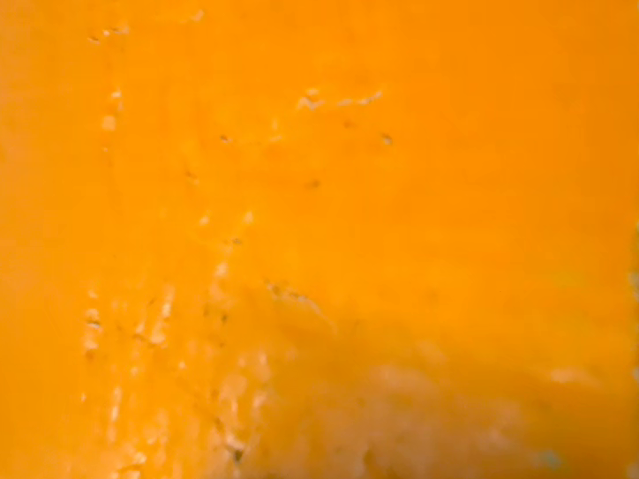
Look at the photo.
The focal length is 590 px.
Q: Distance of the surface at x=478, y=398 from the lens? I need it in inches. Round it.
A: 3 in
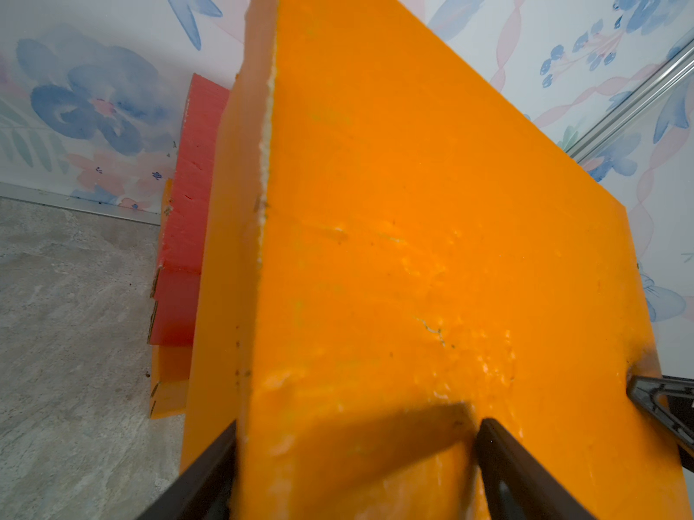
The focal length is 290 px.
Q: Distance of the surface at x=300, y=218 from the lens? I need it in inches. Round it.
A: 3 in
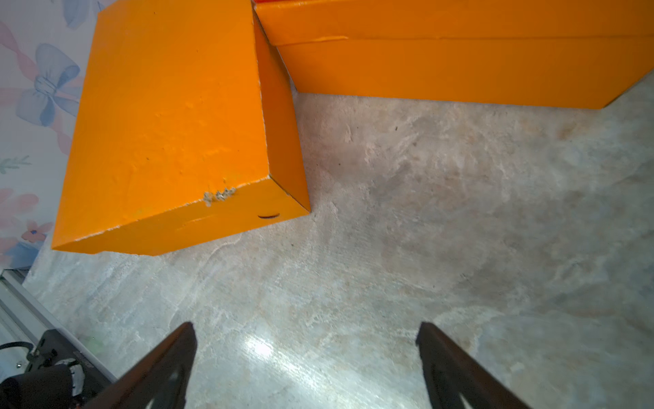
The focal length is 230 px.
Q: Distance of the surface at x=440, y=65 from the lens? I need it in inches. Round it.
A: 9 in
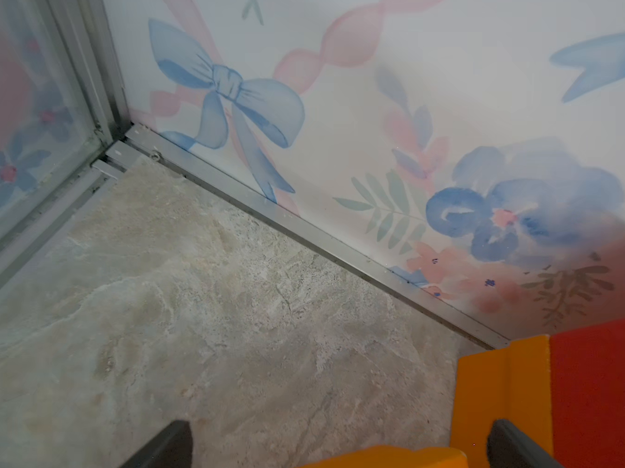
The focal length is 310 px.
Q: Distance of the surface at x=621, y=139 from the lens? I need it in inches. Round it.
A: 7 in
